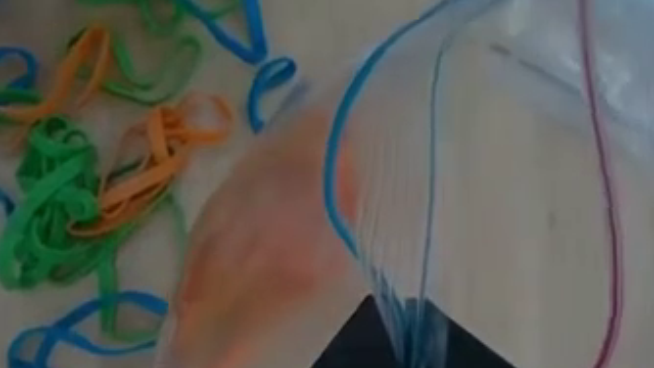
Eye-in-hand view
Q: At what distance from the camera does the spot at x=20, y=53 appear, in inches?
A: 10.9in
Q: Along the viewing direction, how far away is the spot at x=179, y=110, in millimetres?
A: 291mm
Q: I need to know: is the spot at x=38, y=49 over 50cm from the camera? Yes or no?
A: No
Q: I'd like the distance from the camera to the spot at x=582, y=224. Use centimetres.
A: 34.1cm
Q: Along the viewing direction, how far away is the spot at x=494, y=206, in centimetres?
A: 32.8cm
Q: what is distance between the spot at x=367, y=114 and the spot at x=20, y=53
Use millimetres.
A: 160mm
